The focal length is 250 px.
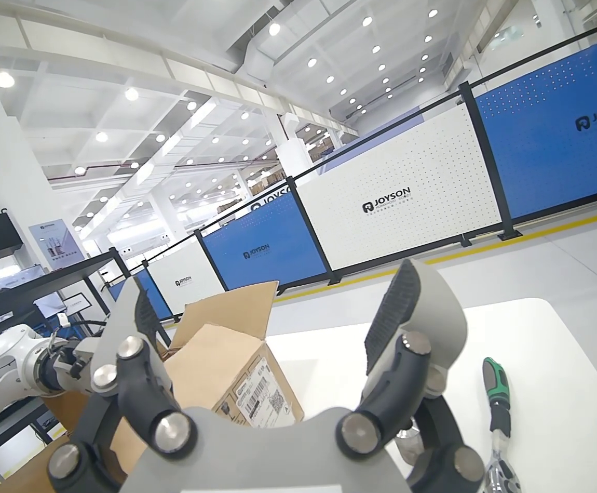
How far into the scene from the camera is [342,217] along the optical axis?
8.160ft

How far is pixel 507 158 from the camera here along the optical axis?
1.871 meters

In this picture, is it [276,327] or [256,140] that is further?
[256,140]

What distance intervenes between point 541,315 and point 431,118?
6.561 ft

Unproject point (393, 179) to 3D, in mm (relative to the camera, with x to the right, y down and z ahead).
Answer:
(809, -564, 2211)

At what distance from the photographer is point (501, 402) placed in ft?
0.950

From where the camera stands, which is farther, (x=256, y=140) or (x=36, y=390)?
(x=256, y=140)

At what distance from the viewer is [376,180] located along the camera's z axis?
225.9 cm

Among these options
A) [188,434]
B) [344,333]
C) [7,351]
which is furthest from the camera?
[344,333]

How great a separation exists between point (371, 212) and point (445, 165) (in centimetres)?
68.9

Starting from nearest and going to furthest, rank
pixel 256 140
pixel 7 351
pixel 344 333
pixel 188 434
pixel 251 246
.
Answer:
pixel 188 434, pixel 7 351, pixel 344 333, pixel 251 246, pixel 256 140

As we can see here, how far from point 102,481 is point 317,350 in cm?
57.4

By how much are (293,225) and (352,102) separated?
6045 millimetres

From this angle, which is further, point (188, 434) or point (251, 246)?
point (251, 246)

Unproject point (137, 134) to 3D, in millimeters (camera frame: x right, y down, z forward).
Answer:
(-2973, -2042, 4301)

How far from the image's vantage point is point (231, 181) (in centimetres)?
655.5

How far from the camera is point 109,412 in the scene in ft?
0.210

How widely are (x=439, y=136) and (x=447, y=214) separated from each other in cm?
63.9

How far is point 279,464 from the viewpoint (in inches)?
2.04

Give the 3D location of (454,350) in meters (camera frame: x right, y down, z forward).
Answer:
(0.046, 0.031, 0.076)

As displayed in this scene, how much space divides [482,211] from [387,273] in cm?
89.9

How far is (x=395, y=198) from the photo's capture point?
2.258 meters

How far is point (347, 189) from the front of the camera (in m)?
2.376
